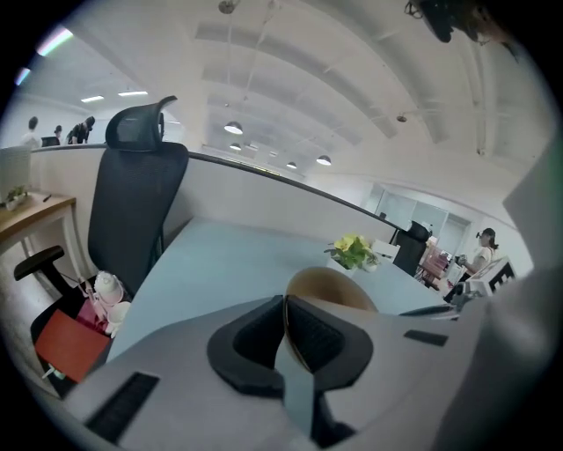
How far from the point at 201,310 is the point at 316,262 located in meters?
0.378

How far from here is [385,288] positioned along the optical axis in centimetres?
41.4

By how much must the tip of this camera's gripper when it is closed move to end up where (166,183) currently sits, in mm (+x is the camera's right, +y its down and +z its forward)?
(-286, -156, 136)

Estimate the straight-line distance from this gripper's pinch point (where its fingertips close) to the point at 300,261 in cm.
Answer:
33.7

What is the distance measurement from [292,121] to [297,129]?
0.396m

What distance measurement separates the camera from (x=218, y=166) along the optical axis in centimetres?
46.4

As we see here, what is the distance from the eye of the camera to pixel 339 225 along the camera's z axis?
79.7cm

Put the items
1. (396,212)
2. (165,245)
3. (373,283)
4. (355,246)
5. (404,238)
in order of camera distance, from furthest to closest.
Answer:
1. (396,212)
2. (404,238)
3. (165,245)
4. (373,283)
5. (355,246)

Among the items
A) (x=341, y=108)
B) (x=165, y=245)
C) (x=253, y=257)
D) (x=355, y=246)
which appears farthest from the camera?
(x=341, y=108)

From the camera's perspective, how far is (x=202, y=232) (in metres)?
0.405

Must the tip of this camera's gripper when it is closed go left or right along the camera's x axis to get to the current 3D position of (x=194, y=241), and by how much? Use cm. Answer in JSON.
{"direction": "left", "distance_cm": 26.5}

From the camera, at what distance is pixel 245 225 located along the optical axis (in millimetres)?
591

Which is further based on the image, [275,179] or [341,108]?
[341,108]

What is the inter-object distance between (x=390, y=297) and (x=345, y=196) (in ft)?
15.227

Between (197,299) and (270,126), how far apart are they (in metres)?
5.473

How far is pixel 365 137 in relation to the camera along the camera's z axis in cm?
338.9

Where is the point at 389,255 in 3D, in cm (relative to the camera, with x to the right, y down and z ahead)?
(96.0, 26.4, 100.7)

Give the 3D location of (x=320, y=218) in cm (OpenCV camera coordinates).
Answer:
(20.6, -4.5, 72.3)

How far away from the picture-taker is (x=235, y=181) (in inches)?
19.97

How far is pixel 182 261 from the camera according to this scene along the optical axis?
25.5 cm

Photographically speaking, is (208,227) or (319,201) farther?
(319,201)

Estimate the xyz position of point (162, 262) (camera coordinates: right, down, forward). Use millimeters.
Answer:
(-263, 78, 223)

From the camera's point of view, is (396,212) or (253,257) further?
(396,212)

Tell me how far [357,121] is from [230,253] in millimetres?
4616

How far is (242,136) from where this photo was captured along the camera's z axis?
183.65 inches

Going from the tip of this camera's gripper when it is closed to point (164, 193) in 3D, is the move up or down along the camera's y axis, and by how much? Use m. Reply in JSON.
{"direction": "up", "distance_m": 0.133}

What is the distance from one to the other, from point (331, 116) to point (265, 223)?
4.324 metres
